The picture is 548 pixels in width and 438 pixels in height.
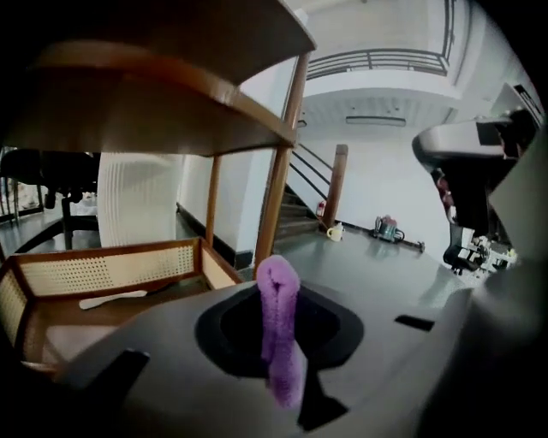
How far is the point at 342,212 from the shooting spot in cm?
229.9

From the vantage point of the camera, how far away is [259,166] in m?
0.50

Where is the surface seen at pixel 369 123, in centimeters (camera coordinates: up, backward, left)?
(159.6, -156.9, -158.5)

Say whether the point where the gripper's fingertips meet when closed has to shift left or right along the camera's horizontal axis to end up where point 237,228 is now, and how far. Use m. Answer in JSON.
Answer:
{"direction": "left", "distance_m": 0.158}

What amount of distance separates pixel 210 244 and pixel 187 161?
114.4cm

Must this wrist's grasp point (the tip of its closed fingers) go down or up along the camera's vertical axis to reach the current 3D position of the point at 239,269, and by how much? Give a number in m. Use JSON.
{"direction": "down", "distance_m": 0.181}

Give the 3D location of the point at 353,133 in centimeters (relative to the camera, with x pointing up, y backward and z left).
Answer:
(167.7, -203.7, -154.7)

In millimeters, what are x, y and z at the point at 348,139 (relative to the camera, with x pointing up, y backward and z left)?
(1579, -2100, -1466)

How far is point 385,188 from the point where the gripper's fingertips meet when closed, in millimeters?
2652

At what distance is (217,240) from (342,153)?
151.7 centimetres

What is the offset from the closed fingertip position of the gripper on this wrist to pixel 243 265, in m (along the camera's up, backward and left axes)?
(-0.162, -0.454, 0.150)

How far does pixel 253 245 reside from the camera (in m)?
0.58

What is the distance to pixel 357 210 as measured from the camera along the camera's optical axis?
214.5 centimetres

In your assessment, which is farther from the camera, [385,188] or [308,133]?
[308,133]

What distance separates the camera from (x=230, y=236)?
542 millimetres

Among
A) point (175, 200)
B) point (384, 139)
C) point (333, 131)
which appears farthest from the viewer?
point (333, 131)

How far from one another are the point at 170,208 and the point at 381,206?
2.71m

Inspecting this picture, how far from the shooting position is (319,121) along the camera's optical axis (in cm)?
236.7

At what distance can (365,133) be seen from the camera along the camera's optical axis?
74.79 inches

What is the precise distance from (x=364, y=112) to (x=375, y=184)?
1.34m

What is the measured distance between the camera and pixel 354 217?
217.5 centimetres

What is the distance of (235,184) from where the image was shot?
0.52 meters

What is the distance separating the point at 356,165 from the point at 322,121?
125.0cm

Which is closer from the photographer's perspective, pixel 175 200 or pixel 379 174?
pixel 175 200

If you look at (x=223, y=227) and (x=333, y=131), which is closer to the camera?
(x=223, y=227)

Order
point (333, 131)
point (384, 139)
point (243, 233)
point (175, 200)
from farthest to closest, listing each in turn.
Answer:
point (333, 131), point (384, 139), point (243, 233), point (175, 200)

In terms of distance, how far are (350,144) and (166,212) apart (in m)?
2.91
